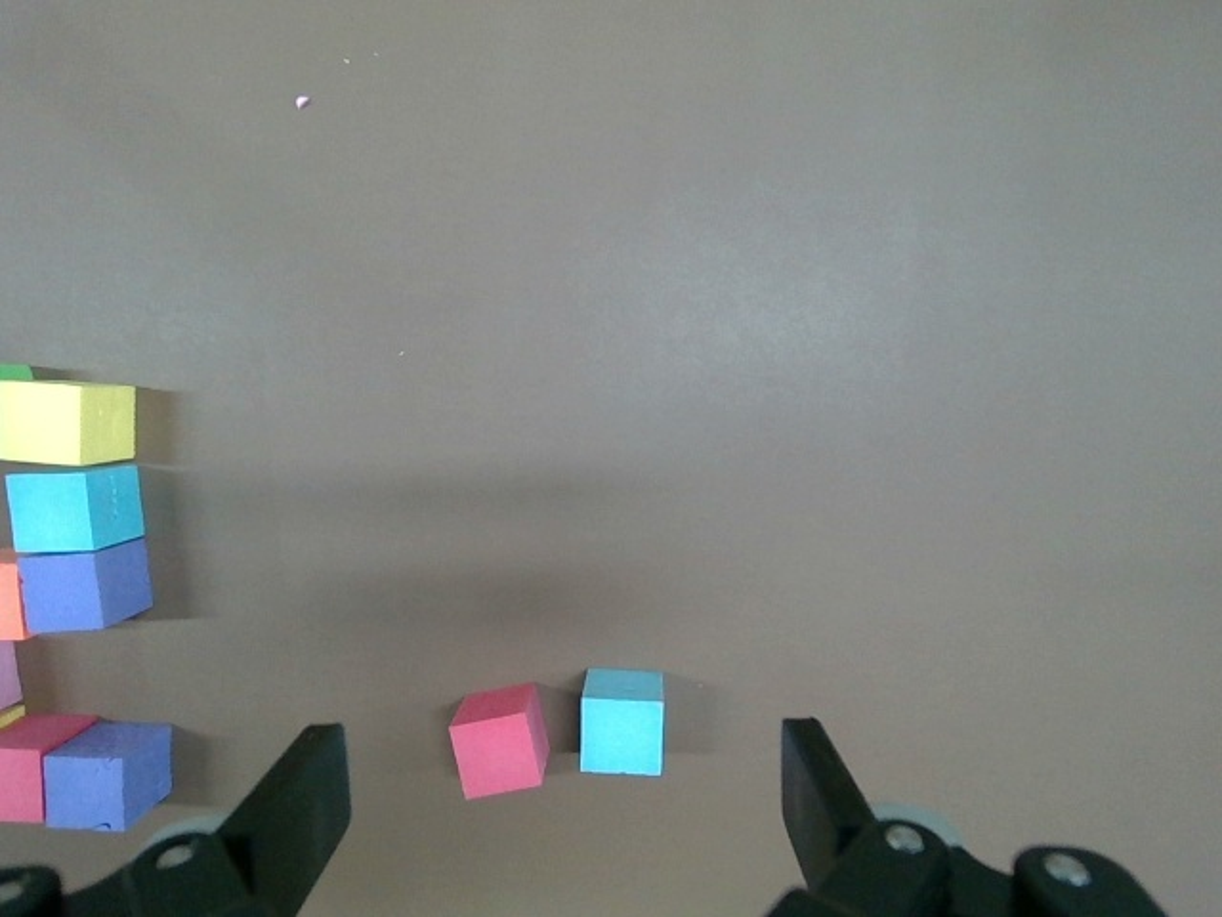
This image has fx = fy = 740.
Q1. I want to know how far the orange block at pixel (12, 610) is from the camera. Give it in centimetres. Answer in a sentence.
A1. The depth at the orange block at pixel (12, 610) is 54.7cm.

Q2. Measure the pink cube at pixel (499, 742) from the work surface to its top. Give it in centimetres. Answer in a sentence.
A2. The pink cube at pixel (499, 742) rises 5.7cm from the work surface.

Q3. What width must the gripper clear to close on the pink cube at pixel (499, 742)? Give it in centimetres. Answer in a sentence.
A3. The breadth of the pink cube at pixel (499, 742) is about 6.9cm.

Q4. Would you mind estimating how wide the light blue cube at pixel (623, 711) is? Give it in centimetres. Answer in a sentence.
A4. The width across the light blue cube at pixel (623, 711) works out to 6.1cm.

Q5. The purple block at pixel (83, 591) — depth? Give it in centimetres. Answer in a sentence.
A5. Looking through the camera, the purple block at pixel (83, 591) is about 54.5cm away.

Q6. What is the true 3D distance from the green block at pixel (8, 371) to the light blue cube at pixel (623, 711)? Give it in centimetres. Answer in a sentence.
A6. A straight line from the green block at pixel (8, 371) to the light blue cube at pixel (623, 711) would be 54.6cm long.

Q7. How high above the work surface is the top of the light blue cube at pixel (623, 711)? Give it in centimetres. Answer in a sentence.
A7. The top of the light blue cube at pixel (623, 711) is 5.6cm above the work surface.

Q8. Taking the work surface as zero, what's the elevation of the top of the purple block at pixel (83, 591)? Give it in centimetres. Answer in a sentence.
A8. Measured up from the work surface, the highest point of the purple block at pixel (83, 591) is at 6.1cm.

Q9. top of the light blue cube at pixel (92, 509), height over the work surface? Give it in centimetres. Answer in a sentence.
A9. The top of the light blue cube at pixel (92, 509) is 6.2cm above the work surface.

